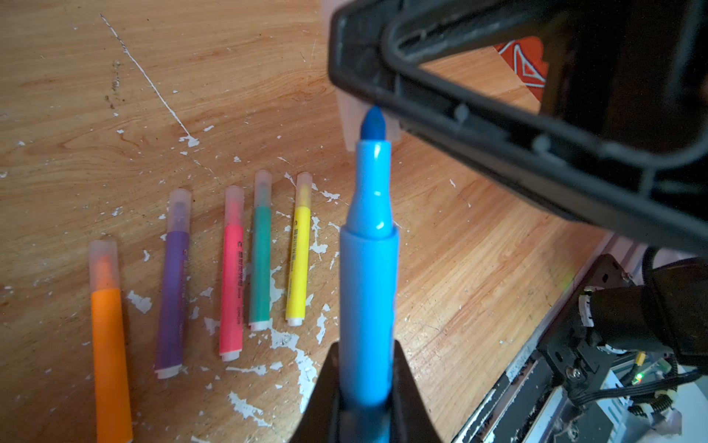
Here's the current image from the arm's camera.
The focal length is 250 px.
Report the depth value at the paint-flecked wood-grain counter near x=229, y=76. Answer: around 28.4 cm
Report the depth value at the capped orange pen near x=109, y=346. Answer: around 16.8 cm
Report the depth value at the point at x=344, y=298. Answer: around 6.1 cm
